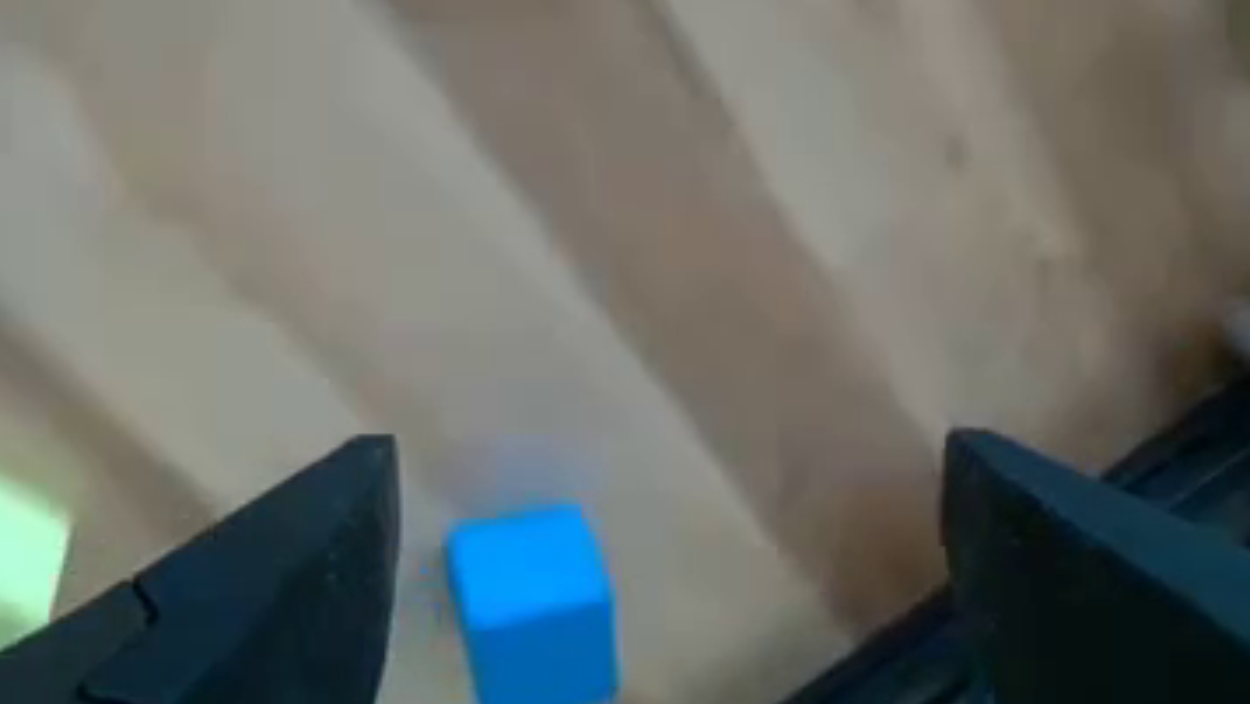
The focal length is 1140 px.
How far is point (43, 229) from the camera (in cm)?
20.5
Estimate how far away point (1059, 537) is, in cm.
8.4
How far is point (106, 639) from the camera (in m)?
0.066
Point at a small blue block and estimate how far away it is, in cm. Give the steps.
Location: (533, 593)
Opposite edges: (462, 631), (612, 597)
Span in pixels = √((612 - 462)² + (631 - 597)²) = 154 px
Physical span ≈ 3.1 cm
Depth = focal length × physical span / span in pixels = 1140 × 3.1 / 154 = 22.9 cm
